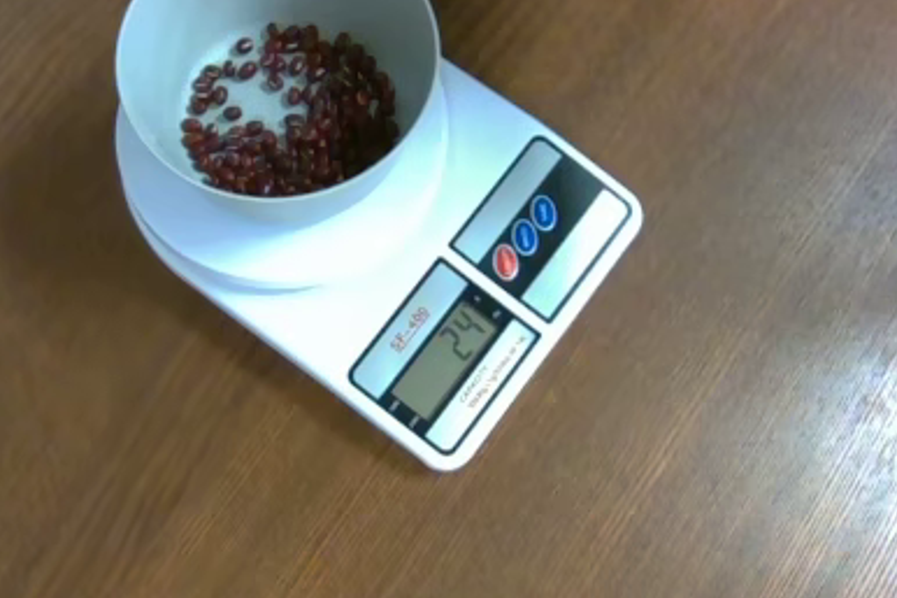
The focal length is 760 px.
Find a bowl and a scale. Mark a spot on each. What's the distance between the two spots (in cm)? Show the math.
Bowl: at (184, 29), depth ≈ 30.7 cm
Scale: at (417, 296), depth ≈ 32.5 cm
Offset in the image plane ≈ 14.4 cm
Depth offset = 32.5 - 30.7 = 1.8 cm
Distance = √(offset in the image plane² + depth offset²) = √(14.4² + 1.8²) = 14.5 cm
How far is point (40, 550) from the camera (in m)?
0.329
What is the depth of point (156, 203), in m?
0.315
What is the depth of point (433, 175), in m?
0.329
